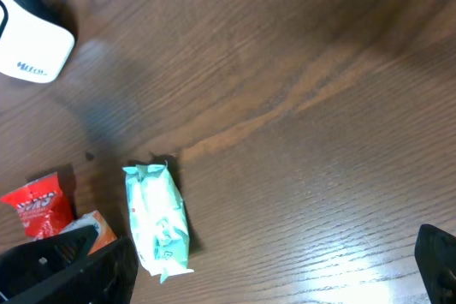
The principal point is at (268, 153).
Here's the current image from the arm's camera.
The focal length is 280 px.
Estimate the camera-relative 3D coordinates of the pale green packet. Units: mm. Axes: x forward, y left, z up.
(293, 121, -48)
